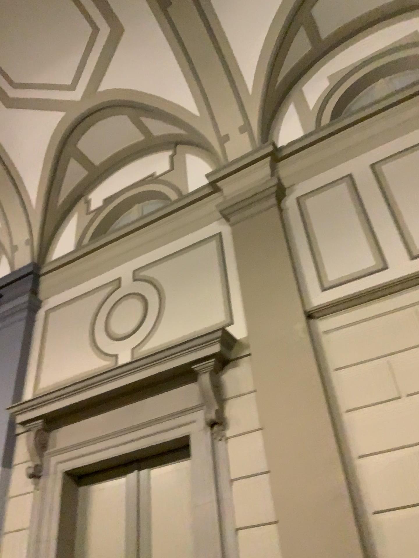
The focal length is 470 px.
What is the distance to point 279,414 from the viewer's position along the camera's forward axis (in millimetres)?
3713

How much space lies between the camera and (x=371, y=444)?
335 centimetres

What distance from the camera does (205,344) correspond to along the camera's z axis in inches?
169

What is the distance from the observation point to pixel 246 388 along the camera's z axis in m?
4.11

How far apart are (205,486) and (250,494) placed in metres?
0.57

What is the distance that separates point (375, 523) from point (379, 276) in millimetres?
1896

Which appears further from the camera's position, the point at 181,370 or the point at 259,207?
the point at 259,207

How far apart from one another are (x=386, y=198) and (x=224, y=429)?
2.57 m

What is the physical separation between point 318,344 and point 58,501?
2996mm

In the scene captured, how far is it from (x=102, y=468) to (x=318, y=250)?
3.07 metres

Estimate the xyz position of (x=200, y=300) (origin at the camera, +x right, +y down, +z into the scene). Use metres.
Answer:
(-0.08, 0.29, 4.97)

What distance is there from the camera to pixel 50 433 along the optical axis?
16.4ft

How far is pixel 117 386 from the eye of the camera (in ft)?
15.1

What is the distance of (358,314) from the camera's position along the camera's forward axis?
392 centimetres

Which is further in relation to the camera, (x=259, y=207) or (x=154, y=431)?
(x=259, y=207)

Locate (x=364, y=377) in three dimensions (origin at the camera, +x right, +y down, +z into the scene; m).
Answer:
(1.21, 0.80, 3.62)

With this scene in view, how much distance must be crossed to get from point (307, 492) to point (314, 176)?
3111 mm

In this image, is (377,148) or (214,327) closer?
(214,327)

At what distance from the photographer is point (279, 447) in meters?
3.59

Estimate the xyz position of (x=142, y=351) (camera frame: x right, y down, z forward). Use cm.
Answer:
(-71, 83, 497)

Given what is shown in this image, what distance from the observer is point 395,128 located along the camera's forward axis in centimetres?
473
